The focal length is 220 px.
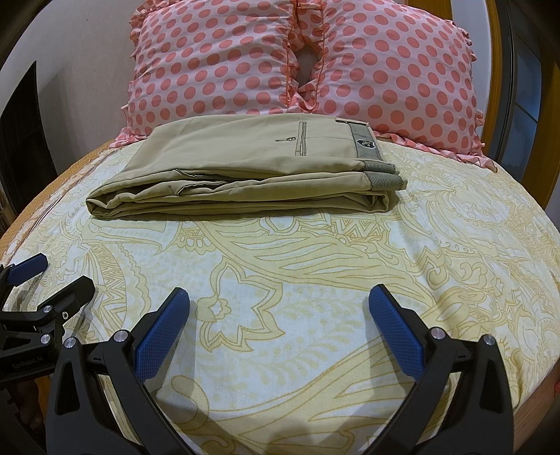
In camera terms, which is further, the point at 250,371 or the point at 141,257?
the point at 141,257

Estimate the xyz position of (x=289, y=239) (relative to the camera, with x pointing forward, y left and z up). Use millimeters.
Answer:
(151, -7, -7)

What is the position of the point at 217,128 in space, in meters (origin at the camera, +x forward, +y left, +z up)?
(0.282, 0.090, 0.147)

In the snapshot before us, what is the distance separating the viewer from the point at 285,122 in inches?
11.51

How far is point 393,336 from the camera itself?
7.6 cm

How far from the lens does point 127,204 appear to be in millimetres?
168

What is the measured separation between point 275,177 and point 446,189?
0.219 m

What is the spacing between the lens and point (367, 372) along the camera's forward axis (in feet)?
0.264

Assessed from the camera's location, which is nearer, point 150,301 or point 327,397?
point 327,397

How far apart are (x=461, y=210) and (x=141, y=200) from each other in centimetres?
32.7

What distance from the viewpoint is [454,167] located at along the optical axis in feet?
0.909

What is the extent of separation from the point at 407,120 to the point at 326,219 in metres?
0.322

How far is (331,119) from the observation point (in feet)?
0.971

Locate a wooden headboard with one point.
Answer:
(432, 8)

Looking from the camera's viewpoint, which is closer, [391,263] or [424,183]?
[391,263]

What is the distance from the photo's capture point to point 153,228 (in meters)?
0.162

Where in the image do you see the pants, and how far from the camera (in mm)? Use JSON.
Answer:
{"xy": [252, 168], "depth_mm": 165}

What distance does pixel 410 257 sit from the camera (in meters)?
0.133

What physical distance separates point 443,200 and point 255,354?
23.9cm
